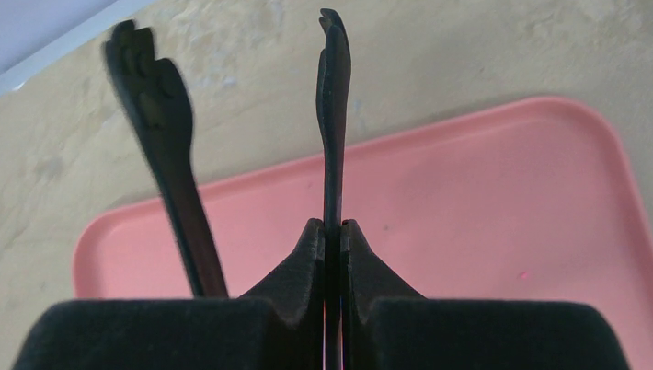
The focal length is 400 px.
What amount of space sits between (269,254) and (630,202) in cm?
18.1

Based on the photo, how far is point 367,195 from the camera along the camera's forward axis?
21.5cm

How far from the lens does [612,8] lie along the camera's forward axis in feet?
0.643

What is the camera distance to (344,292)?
0.086m

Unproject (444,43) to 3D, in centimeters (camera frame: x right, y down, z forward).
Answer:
(6.4, -7.7, 21.5)

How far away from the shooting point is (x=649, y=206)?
0.184m

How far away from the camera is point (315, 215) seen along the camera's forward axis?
0.221m

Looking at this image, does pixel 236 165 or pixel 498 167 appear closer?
pixel 498 167

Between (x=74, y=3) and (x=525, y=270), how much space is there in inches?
13.14

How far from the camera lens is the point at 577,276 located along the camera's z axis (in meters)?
0.186

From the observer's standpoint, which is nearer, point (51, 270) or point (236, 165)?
point (236, 165)

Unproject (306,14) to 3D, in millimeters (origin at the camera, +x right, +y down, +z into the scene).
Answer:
(-12, -101, 238)

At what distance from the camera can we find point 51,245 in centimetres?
26.6

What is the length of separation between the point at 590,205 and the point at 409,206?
3.40 inches

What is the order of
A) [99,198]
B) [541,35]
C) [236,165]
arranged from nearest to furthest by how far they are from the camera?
[541,35] → [236,165] → [99,198]

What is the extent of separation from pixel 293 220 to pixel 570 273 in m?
0.142

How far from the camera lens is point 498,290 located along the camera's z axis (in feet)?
0.637

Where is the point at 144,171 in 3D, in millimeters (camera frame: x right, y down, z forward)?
(-114, -8, 254)

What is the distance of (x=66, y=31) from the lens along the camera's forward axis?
0.291 meters

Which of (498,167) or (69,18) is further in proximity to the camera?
(69,18)

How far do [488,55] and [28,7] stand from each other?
30.2cm

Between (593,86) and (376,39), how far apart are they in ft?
0.376

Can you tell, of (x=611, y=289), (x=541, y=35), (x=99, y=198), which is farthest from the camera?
(x=99, y=198)
